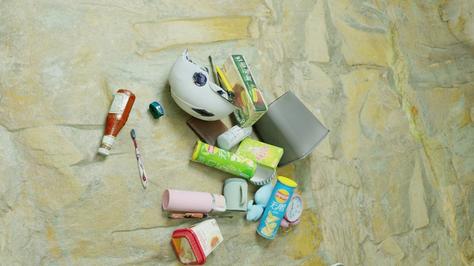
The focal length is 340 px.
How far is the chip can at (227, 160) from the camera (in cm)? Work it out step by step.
Edges: (193, 149), (255, 170)
Actual size parallel to the image plane ≈ 22.1 cm
Apparent size = √((255 − 193)² + (170 − 149)²) = 65 px
Distance = focal length × actual size ÷ apparent size = 340 × 22.1 ÷ 65 = 115.6 cm
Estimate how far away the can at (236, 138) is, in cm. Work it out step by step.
Edges: (220, 148), (250, 125)
Actual size parallel to the image plane ≈ 13.4 cm
Apparent size = √((250 − 220)² + (148 − 125)²) = 38 px
Distance = focal length × actual size ÷ apparent size = 340 × 13.4 ÷ 38 = 119.9 cm
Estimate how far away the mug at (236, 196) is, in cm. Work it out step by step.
Edges: (235, 178), (235, 210)
Actual size parallel to the image plane ≈ 10.9 cm
Apparent size = 210 − 178 = 32 px
Distance = focal length × actual size ÷ apparent size = 340 × 10.9 ÷ 32 = 115.8 cm
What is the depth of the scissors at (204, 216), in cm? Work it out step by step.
Edges: (168, 216), (232, 216)
Actual size parallel to the image plane ≈ 20.4 cm
Apparent size = 232 − 168 = 64 px
Distance = focal length × actual size ÷ apparent size = 340 × 20.4 ÷ 64 = 108.4 cm
